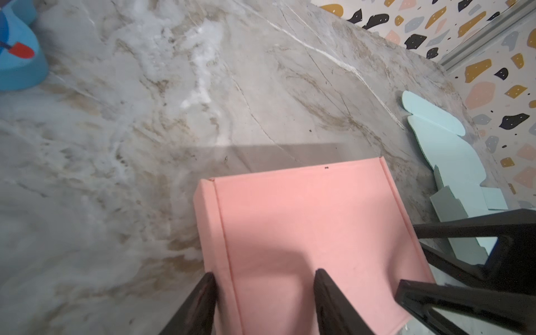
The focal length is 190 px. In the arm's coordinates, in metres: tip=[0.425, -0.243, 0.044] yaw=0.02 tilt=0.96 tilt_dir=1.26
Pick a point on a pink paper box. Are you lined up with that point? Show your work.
Pink paper box: pixel (319, 226)
Spot straight below the gripper: (263, 285)
Error right in the picture ≈ 0.031 m
Error up in the picture ≈ 0.027 m
Picture right, in the arm's axes = (cos(yaw), sin(yaw)) = (cos(0.02), sin(0.02)) = (1.000, 0.020)
Picture up, in the arm's axes = (-sin(yaw), cos(yaw)) = (-0.020, 1.000)
Move = error right · picture right + error up · picture up = 0.031 · (1.000, 0.020) + 0.027 · (-0.020, 1.000) = (0.030, 0.028) m
Target = tip + move = (0.425, -0.243) + (0.030, 0.028) = (0.455, -0.215) m
Length of the move = √(0.030² + 0.028²) = 0.041 m
Lined up (within 0.02 m)? 0.041 ≥ 0.02, so no
